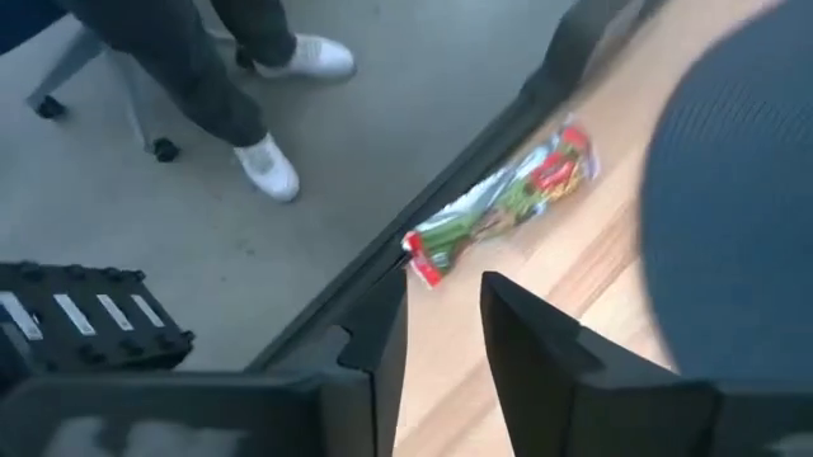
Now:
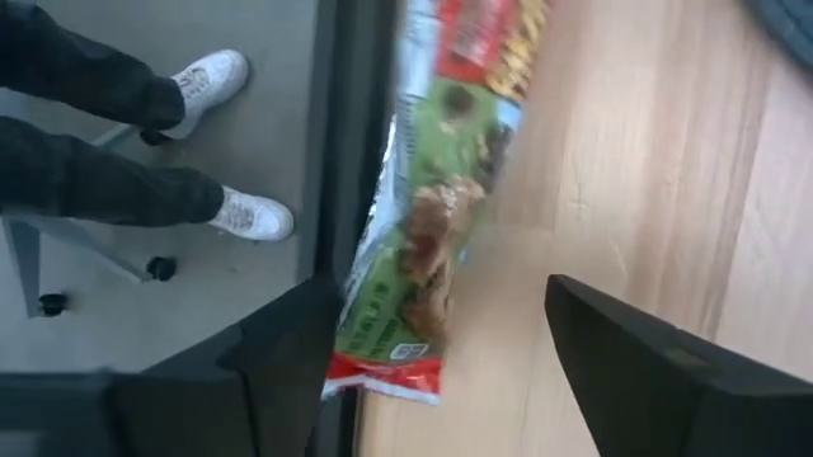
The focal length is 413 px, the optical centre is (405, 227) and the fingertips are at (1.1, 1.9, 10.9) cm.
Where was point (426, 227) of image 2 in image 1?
[491, 218]
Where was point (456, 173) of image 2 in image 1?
[511, 210]
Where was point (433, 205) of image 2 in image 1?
[499, 213]
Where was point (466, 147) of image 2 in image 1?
[522, 203]
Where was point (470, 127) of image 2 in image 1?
[528, 198]
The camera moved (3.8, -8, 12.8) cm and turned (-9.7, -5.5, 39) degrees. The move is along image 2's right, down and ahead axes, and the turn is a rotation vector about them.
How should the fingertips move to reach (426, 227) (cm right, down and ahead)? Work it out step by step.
Match in image 1: (491, 218)
Lens distortion: small
Without the rotation = (491, 218) rotated by (9.7, 5.5, -39) degrees = (483, 83)
Parallax in y = 83 - 227 = -144 px
Pixels from centre = 83 - 227 = -144 px
Depth = (focal length · move down - pixels from centre · move ahead) / parallax = (413 · (-8) - (-144) · 12.8) / (-144) = (-3304 - (-1843.2)) / (-144) = -1460.8 / (-144) = 10.1 cm
Right of the camera = (x - centre x) · depth / focal length = (426 - 405) · 10.1 / 413 = 0.5 cm
Down from the camera = (y - centre y) · depth / focal length = (227 - 227) · 10.1 / 413 = 0.0 cm
Offset = (right, down, depth) - fingertips = (0.5, 0.0, 10.1) - (1.1, 1.9, 10.9) = (-0.6, -1.9, -0.8) cm
Between the fingers? no
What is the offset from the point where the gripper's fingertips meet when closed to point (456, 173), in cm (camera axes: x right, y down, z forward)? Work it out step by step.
Match in image 1: (511, 210)
Lens distortion: small
Without the rotation = (511, 210) rotated by (9.7, 5.5, -39) degrees = (495, 61)
Parallax in y = 61 - 173 = -112 px
Pixels from centre = 61 - 227 = -166 px
Depth = (focal length · move down - pixels from centre · move ahead) / parallax = (413 · (-8) - (-166) · 12.8) / (-112) = (-3304 - (-2124.8)) / (-112) = -1179.2 / (-112) = 10.5 cm
Right of the camera = (x - centre x) · depth / focal length = (456 - 405) · 10.5 / 413 = 1.3 cm
Down from the camera = (y - centre y) · depth / focal length = (173 - 227) · 10.5 / 413 = -1.4 cm
Offset = (right, down, depth) - fingertips = (1.3, -1.4, 10.5) - (1.1, 1.9, 10.9) = (0.2, -3.3, -0.4) cm
Between the fingers? no
